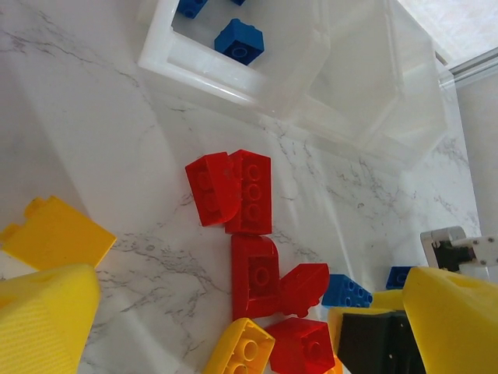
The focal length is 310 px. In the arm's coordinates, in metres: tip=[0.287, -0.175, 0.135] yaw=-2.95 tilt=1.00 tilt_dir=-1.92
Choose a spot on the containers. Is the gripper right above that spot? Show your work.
Containers: pixel (349, 86)
Where the gripper would land: (125, 276)
Error right in the picture ~ 0.214 m
Error up in the picture ~ 0.213 m
Picture right, in the arm's axes = (cos(yaw), sin(yaw)) = (cos(-2.95), sin(-2.95)) = (-0.982, -0.190)
Picture up, in the arm's axes = (-sin(yaw), cos(yaw)) = (0.190, -0.982)
Move = error right * picture right + error up * picture up = 0.214 * (-0.982, -0.190) + 0.213 * (0.190, -0.982) = (-0.170, -0.250) m
Goal = tip + move = (0.287, -0.175) + (-0.170, -0.250) = (0.117, -0.425) m
Length of the move = sqrt((-0.170)**2 + (-0.250)**2) = 0.302 m
Lined up (within 0.02 m)? 0.302 >= 0.02, so no
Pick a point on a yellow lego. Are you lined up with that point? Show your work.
Yellow lego: pixel (240, 350)
Where the gripper would land: (125, 276)
Error right in the picture ~ 0.076 m
Error up in the picture ~ -0.046 m
Picture right, in the arm's axes = (cos(yaw), sin(yaw)) = (cos(-2.95), sin(-2.95)) = (-0.982, -0.190)
Picture up, in the arm's axes = (-sin(yaw), cos(yaw)) = (0.190, -0.982)
Move = error right * picture right + error up * picture up = 0.076 * (-0.982, -0.190) + (-0.046) * (0.190, -0.982) = (-0.083, 0.031) m
Goal = tip + move = (0.287, -0.175) + (-0.083, 0.031) = (0.204, -0.144) m
Length of the move = sqrt((-0.083)**2 + 0.031**2) = 0.089 m
Lined up (within 0.02 m)? 0.089 >= 0.02, so no
